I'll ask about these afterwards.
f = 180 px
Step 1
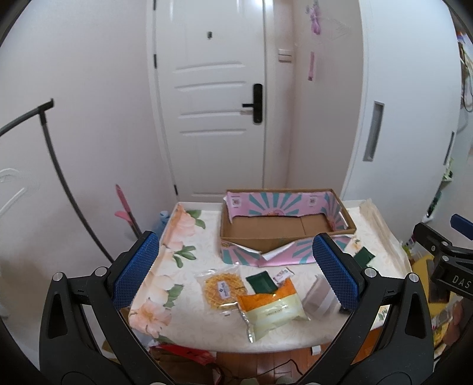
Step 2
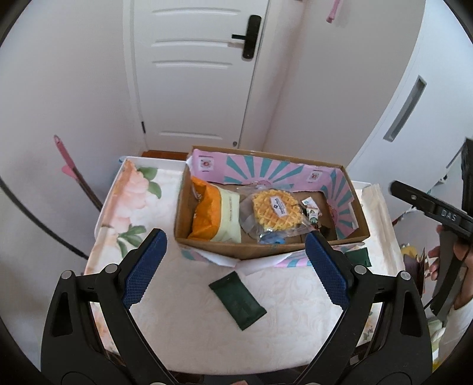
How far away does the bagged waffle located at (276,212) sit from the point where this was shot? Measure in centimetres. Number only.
29.0
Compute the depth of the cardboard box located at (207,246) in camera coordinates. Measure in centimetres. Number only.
21.2
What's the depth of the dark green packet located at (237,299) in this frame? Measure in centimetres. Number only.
25.1
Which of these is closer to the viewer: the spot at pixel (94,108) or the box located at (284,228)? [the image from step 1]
box located at (284,228)
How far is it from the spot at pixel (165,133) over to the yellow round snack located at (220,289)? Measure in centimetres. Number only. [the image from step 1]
121.9
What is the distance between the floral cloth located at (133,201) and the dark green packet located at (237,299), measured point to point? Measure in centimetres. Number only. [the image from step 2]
27.6
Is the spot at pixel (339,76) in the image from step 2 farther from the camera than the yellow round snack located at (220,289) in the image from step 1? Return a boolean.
true
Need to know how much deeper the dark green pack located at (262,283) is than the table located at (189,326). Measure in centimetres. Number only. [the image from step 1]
8.8
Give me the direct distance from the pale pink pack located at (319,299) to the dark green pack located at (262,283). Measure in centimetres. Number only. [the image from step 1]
13.9
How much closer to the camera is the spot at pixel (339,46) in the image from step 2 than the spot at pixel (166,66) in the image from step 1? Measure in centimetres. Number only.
60.9
